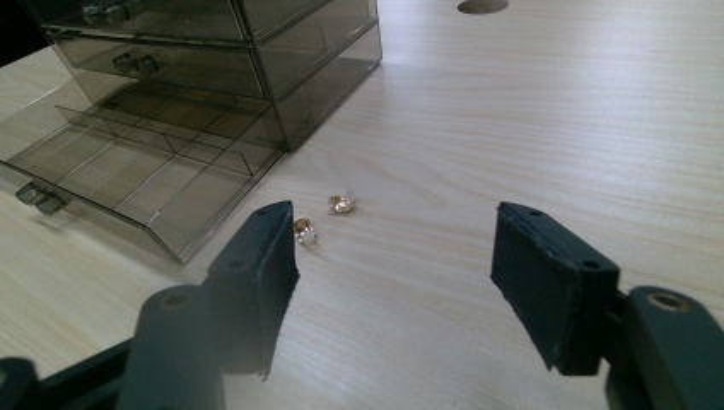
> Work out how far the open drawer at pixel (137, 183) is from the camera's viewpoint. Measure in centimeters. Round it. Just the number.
24
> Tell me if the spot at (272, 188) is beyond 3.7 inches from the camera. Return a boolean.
true
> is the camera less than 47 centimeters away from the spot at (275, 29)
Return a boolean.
true
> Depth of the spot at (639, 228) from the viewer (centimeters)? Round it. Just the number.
16
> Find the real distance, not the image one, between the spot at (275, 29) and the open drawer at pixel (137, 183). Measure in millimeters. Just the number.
136
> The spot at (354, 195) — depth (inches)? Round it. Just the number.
8
